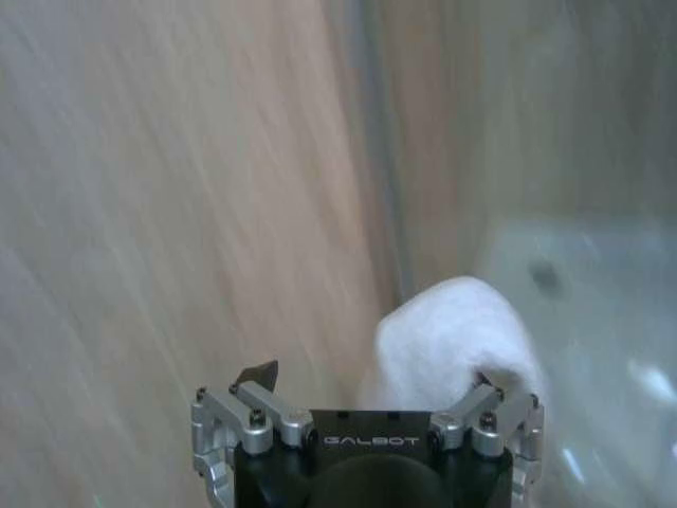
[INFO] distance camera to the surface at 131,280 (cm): 25
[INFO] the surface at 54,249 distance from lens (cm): 22
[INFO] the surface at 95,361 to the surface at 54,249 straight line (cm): 6
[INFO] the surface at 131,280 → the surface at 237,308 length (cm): 10
